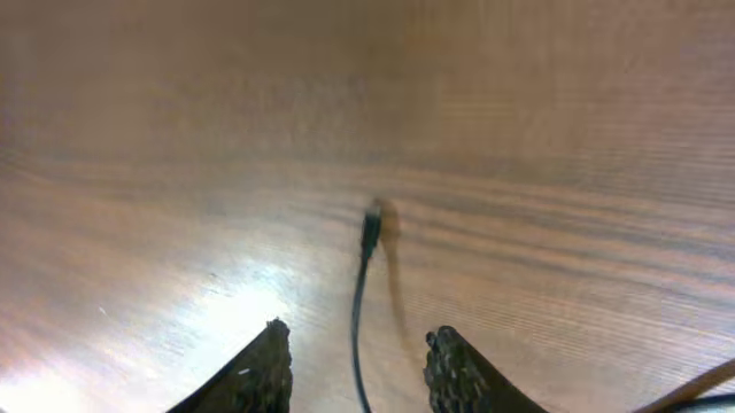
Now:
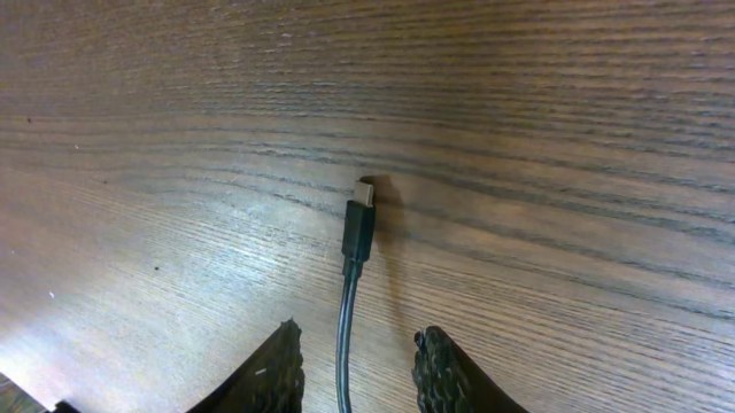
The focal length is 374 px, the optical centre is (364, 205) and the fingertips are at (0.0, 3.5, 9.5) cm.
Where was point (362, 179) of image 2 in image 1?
[376, 202]
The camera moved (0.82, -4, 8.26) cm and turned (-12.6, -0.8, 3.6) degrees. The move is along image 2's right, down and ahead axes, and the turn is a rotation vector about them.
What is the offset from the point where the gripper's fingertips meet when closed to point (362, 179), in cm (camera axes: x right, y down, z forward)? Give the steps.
In image 1: (376, 202)
Lens distortion: small
Corrected for the turn = (376, 202) rotated by (12.6, 0.8, -3.6) degrees = (379, 117)
Disparity in y = 117 − 179 = -62 px
Pixels from centre = 117 − 205 = -88 px
Depth = (focal length × move down − pixels from centre × move ahead) ÷ disparity = (374 × (-4) − (-88) × 8.26) ÷ (-62) = (-1496 − (-726.88)) ÷ (-62) = -769.12 ÷ (-62) = 12.4 cm
Right of the camera = (x − centre x) × depth ÷ focal length = (362 − 364) × 12.4 ÷ 374 = -0.1 cm
Down from the camera = (y − centre y) × depth ÷ focal length = (179 − 205) × 12.4 ÷ 374 = -0.9 cm
From the fingertips = (right, down, depth) − fingertips = (-0.1, -0.9, 12.4) − (0.0, 3.5, 9.5) = (-0.1, -4.4, 2.9) cm
Between the fingers? no
